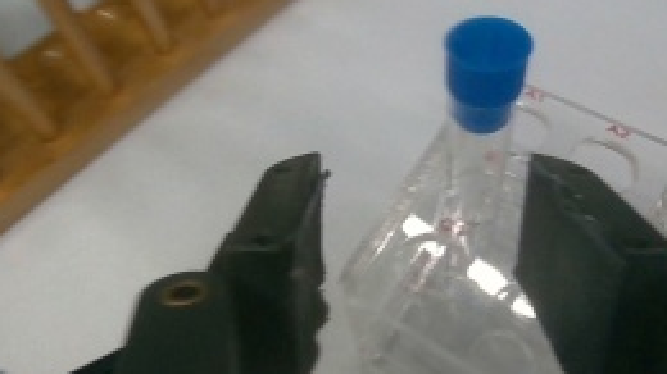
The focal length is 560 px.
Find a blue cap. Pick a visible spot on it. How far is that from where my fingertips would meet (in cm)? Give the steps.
Where the fingertips would meet: pixel (412, 203), depth ≈ 11.2 cm
Blue cap: pixel (488, 42), depth ≈ 10.5 cm
Ahead = object depth − fingertip depth = 10.5 − 11.2 = -0.7 cm
Right of the fingertips ≈ 1.4 cm
Down from the fingertips ≈ -3.1 cm
Straight-line distance = √(ahead² + right² + down²) = √((-0.7)² + 1.4² + (-3.1)²) = 3.5 cm
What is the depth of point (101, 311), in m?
0.20
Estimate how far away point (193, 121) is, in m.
0.25
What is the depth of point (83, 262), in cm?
21.4
